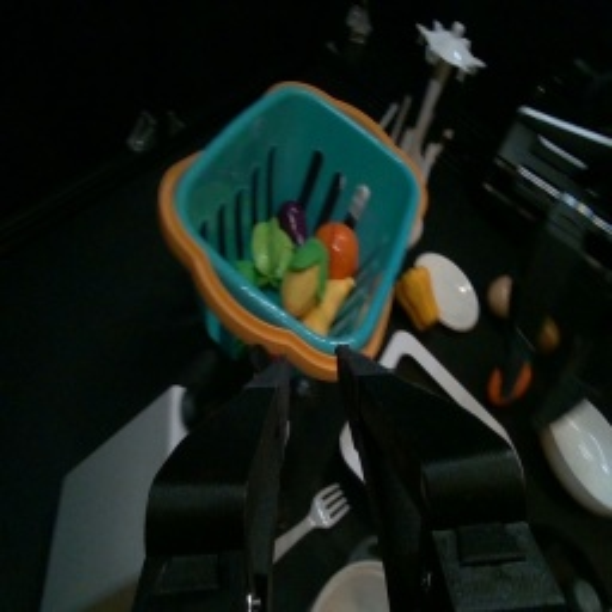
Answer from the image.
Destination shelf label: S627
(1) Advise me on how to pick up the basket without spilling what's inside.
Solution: Grip it firmly by the rim and keep it level as you lift.
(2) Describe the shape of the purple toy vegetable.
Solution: It is a rounded, elongated shape, like a small eggplant.
(3) In this picture, how far from the camera is the teal basket seen at (300, 228), in mm? Tell me briefly.
Solution: 540 millimetres.
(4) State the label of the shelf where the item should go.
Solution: S627
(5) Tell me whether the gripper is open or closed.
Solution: The gripper is open, with a gap between its two fingers.
